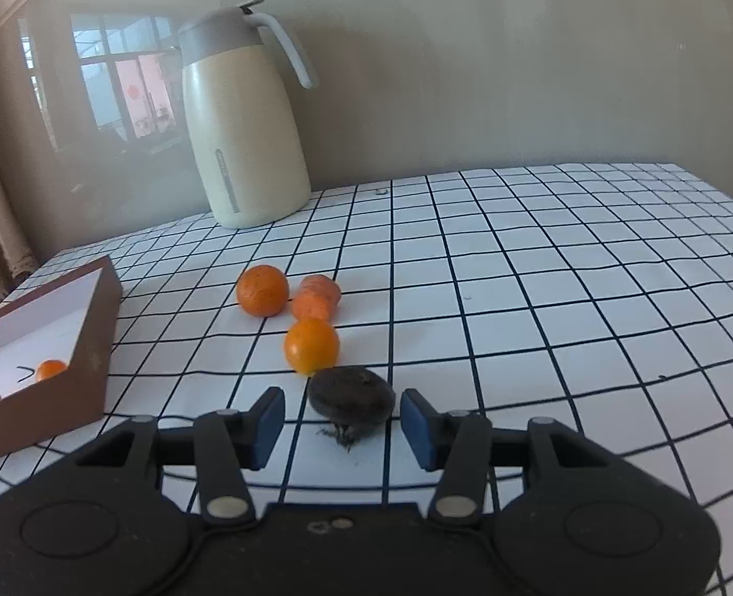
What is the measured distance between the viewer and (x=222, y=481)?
6.2 cm

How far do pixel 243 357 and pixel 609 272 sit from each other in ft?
0.891

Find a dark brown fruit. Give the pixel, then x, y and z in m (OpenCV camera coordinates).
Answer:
(351, 403), at (-0.006, 0.047, 0.170)

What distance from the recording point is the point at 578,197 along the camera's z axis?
371 millimetres

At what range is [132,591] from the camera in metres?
0.032

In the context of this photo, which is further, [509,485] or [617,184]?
[617,184]

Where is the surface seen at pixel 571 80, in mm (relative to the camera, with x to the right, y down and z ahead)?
(285, -297, 418)

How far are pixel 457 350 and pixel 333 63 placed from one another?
1.351 ft

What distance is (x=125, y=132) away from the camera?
49.0 cm

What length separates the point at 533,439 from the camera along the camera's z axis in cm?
7.9

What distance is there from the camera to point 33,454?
17.9 centimetres

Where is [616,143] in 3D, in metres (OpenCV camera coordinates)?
(0.372, -0.227, 0.453)

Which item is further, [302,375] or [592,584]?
[302,375]

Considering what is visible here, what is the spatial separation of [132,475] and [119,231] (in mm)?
669

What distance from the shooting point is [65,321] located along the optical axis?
32.8cm

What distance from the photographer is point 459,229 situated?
34.6 centimetres

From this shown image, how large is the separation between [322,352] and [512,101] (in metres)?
0.438

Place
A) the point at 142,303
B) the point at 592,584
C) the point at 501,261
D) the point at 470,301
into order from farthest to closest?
the point at 142,303
the point at 501,261
the point at 470,301
the point at 592,584
